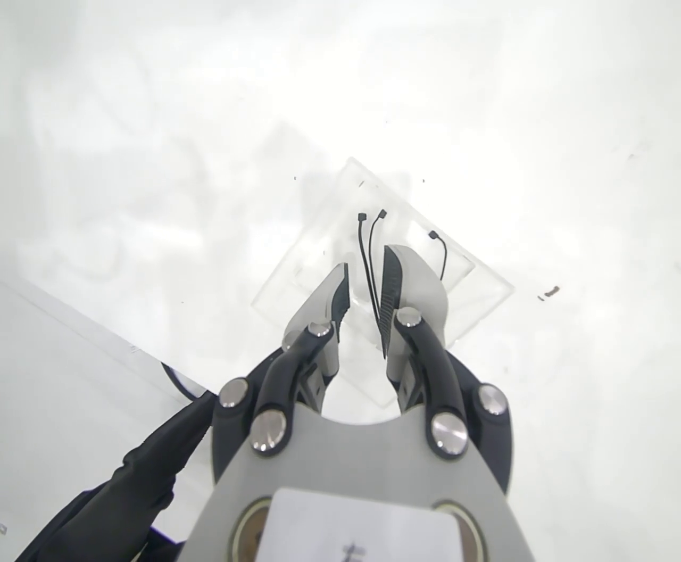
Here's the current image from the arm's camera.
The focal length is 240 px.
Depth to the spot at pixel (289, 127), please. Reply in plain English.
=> 140 millimeters or so.
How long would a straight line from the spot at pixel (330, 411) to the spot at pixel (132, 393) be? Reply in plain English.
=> Roughly 1634 millimeters in a straight line.
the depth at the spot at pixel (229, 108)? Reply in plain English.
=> The depth is 143 millimeters.
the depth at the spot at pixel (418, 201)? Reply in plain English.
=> Roughly 138 millimeters.
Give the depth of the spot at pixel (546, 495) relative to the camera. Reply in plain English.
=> 170 millimeters, roughly.
